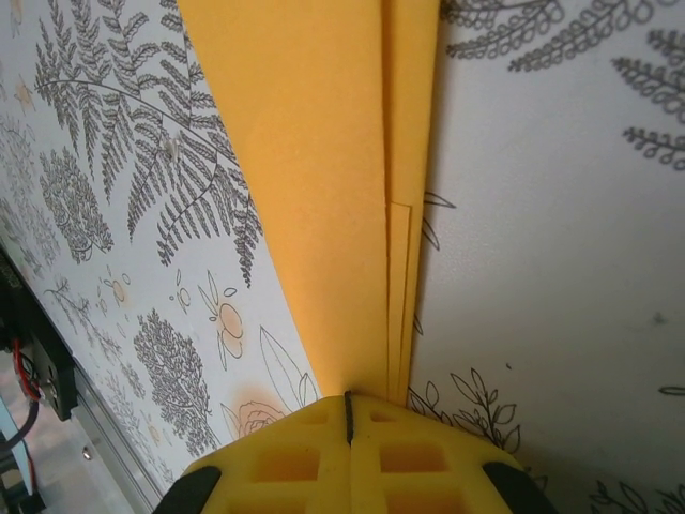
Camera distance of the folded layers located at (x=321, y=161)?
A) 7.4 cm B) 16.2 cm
A

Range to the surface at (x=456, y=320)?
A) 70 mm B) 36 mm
A

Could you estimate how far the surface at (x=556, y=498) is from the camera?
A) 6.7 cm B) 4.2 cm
A

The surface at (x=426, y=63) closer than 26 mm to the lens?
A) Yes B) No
B

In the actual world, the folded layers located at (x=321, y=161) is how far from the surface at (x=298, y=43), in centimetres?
2.0 cm.

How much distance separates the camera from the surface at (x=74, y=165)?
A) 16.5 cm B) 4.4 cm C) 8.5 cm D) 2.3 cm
A

